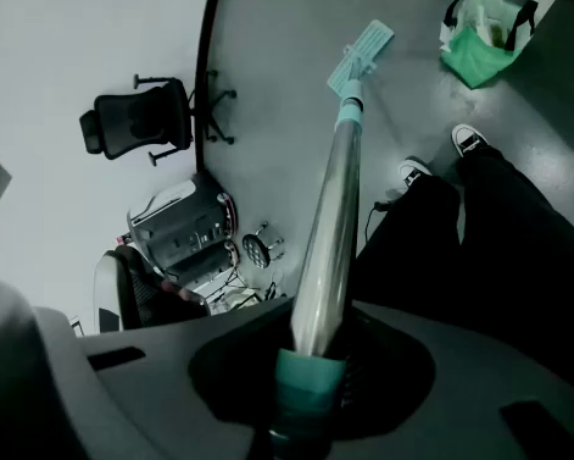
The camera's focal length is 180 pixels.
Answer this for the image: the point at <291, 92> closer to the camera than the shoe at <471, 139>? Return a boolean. False
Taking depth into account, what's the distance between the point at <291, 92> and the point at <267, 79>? Approximately 23.2 centimetres.
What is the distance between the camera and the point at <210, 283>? About 276.7 centimetres.
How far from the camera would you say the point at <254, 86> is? It's 102.8 centimetres away.
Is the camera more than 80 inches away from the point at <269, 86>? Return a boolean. False
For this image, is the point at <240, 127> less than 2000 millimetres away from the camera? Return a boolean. True
